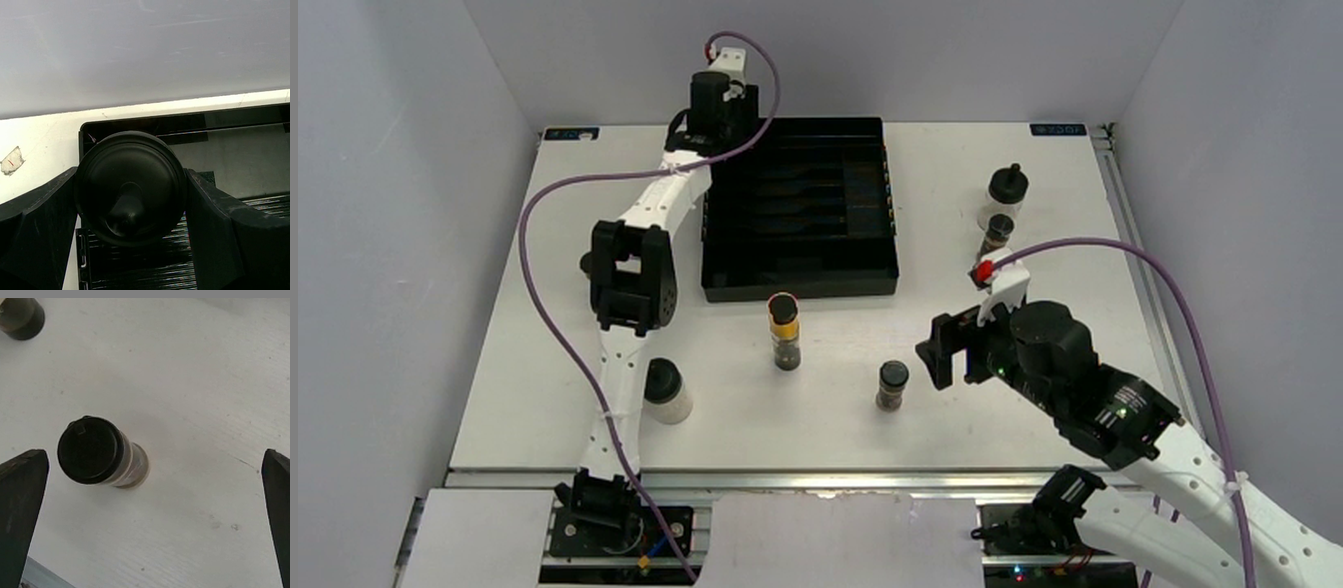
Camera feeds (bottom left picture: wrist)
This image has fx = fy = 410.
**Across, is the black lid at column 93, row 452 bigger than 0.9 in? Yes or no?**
yes

